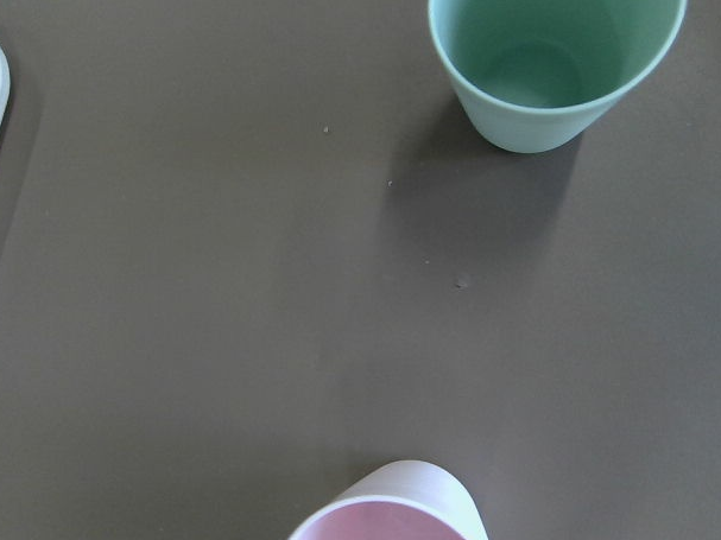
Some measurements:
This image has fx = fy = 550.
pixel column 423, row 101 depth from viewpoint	10.2 in
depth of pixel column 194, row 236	11.0 in
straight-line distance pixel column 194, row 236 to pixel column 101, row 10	5.5 in
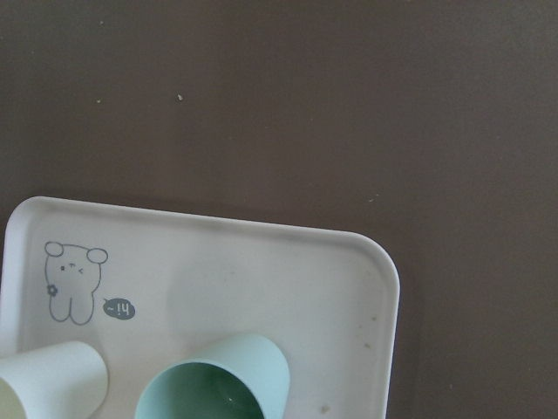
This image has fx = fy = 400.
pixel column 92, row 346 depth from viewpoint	12.5 in
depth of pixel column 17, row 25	13.3 in
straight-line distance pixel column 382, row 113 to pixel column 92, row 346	11.0 in
